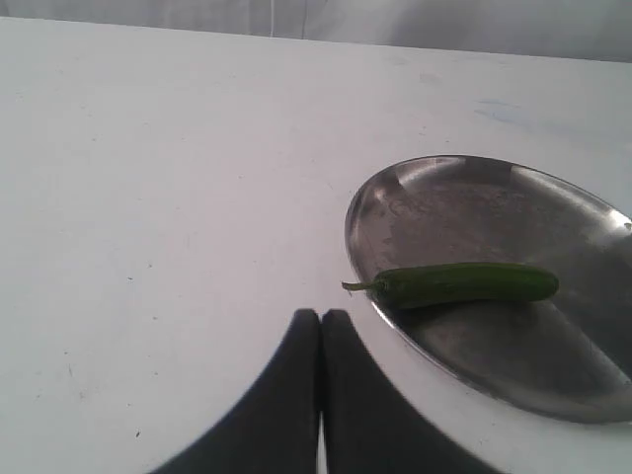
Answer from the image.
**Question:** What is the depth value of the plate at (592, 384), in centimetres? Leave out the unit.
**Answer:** 27.7

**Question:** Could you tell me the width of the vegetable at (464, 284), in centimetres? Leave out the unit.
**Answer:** 2.5

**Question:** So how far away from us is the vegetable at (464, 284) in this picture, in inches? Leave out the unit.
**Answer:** 11.9

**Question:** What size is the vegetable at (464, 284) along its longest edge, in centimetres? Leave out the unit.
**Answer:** 13.3

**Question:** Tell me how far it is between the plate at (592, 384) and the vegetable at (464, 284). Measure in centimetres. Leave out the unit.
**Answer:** 8.7

